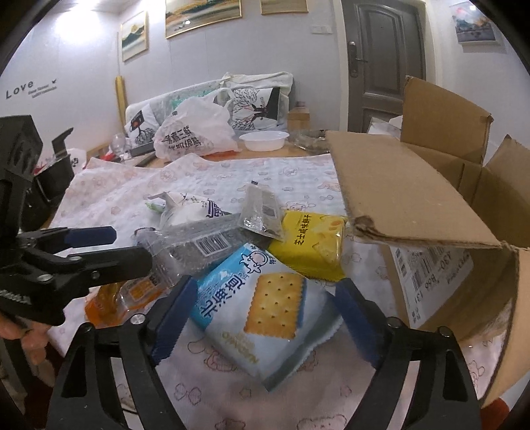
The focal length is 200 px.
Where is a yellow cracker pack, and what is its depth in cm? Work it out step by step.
Pixel: (311, 248)
Opposite edges: (274, 240), (341, 249)
Size in pixels = √((341 - 274)² + (249 - 240)²) = 68 px
Actual size ≈ 6.7 cm
Distance from the camera = focal length · actual size / size in pixels = 200 · 6.7 / 68 = 19.7 cm
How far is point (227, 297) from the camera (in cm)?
11.7
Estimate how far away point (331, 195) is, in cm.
30.6
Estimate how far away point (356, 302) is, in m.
0.083
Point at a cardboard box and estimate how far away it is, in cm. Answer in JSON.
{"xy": [398, 200], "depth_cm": 6.3}
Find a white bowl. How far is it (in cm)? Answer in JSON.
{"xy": [256, 141], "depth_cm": 51.0}
